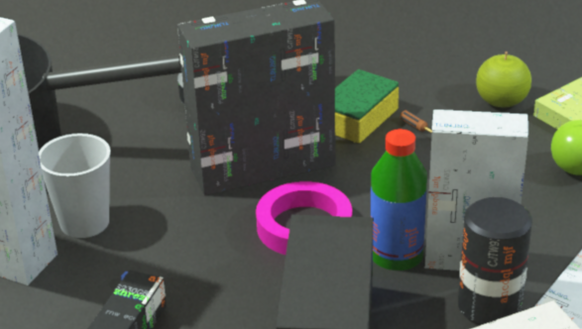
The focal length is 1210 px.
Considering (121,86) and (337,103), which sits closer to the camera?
(337,103)

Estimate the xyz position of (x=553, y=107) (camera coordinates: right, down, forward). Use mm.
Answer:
(328, -71, 1524)

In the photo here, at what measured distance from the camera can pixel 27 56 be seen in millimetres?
1542

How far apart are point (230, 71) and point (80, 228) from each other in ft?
0.81

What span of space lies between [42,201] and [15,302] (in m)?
0.11

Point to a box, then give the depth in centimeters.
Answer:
(259,93), 138.1 centimeters

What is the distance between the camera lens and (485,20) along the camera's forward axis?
1760mm

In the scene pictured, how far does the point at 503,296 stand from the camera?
1214mm

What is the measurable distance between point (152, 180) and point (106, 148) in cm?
12.3

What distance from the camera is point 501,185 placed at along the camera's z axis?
124.0 centimetres

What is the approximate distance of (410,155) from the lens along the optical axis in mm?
1253

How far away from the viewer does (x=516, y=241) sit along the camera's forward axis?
3.857 ft

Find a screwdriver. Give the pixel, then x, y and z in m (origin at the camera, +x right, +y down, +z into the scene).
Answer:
(414,121), at (0.156, -0.054, 1.531)

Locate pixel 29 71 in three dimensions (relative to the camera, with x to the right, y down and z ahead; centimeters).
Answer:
(-33.7, -11.9, 155.5)

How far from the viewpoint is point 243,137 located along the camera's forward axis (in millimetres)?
1407

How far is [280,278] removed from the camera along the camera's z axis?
131.0 centimetres

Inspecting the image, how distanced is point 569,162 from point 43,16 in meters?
0.83

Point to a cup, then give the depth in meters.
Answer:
(80, 190), 1.328 meters
